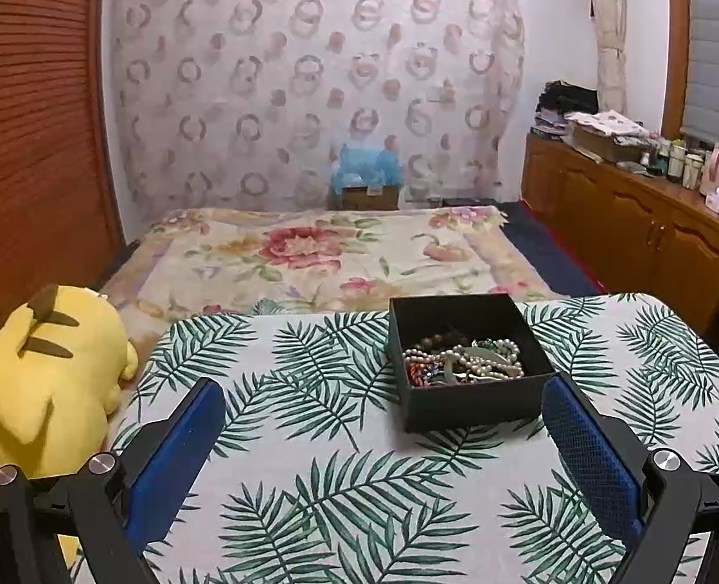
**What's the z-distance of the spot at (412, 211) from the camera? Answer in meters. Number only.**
1.51

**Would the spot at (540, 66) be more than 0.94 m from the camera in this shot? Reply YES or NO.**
YES

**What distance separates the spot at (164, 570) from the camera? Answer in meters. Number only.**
0.20

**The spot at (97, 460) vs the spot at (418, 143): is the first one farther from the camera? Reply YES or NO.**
NO

